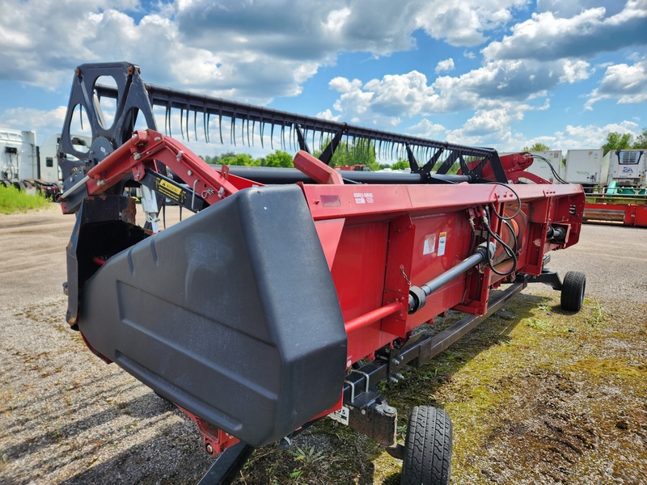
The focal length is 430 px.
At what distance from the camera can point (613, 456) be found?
101 inches

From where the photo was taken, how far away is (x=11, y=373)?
3465mm

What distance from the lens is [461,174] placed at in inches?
245

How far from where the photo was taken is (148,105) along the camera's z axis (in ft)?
6.66

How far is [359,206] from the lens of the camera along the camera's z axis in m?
1.72

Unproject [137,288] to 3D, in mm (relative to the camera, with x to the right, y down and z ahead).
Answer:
(-713, 179, 1660)

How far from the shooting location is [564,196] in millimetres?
5438

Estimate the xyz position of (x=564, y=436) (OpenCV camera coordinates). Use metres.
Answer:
(1.54, 1.24, 2.76)

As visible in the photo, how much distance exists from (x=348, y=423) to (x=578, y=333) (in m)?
3.65

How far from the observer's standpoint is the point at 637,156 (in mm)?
22188

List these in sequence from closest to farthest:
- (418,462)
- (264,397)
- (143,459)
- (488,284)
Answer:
(264,397), (418,462), (143,459), (488,284)

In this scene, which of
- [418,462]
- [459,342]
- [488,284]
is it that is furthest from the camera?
[459,342]

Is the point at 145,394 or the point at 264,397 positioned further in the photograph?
the point at 145,394

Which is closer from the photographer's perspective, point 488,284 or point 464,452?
point 464,452

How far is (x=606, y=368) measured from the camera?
3738 mm

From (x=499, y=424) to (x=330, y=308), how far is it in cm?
216

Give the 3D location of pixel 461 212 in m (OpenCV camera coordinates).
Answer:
(0.94, -0.21, 2.96)

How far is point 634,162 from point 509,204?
2383cm

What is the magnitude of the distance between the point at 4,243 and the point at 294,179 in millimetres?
9364

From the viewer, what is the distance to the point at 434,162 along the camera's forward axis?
5281 millimetres

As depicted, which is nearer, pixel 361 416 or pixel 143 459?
pixel 361 416

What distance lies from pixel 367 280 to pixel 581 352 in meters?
3.07

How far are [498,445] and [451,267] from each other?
1.15m
